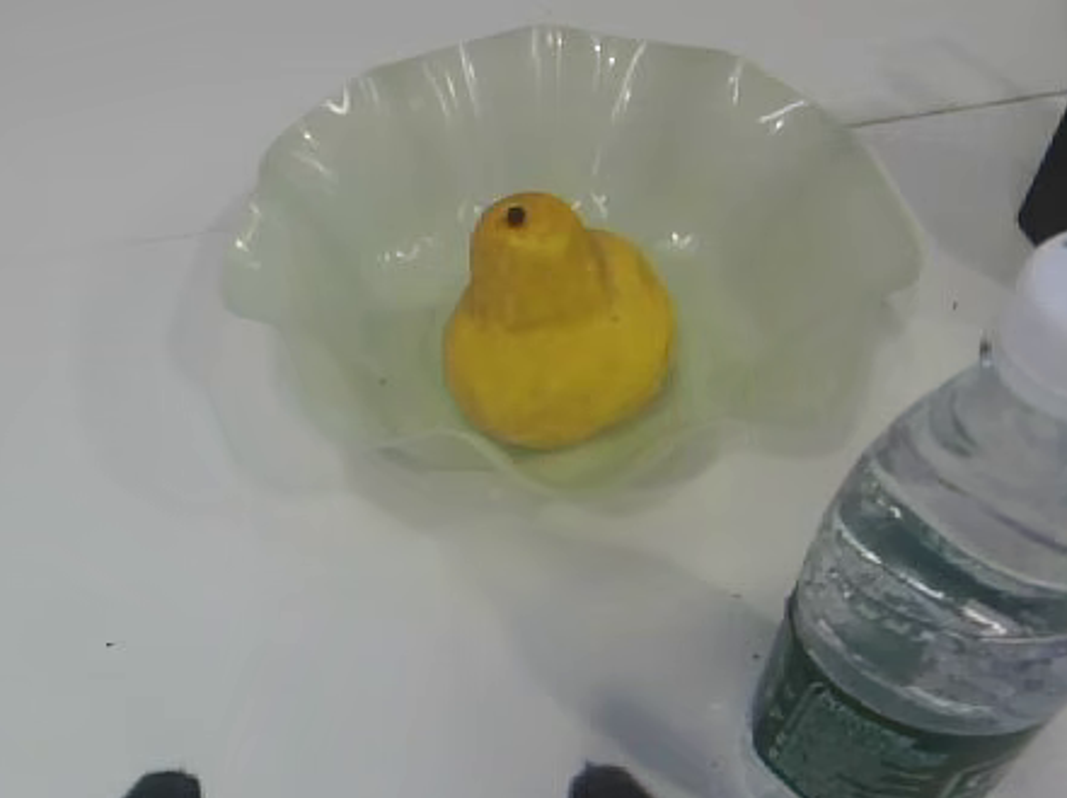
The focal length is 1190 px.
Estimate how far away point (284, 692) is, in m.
0.361
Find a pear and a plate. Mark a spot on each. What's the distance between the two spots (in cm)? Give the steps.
Pear: at (557, 327), depth ~ 36.0 cm
Plate: at (313, 218), depth ~ 43.2 cm
Difference across the image ~ 9.3 cm
Depth difference = 43.2 - 36.0 = 7.2 cm
Distance = sqrt(difference across the image**2 + depth difference**2) = sqrt(9.3**2 + 7.2**2) = 11.8 cm
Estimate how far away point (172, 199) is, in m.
0.501
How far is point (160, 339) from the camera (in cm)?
45.3
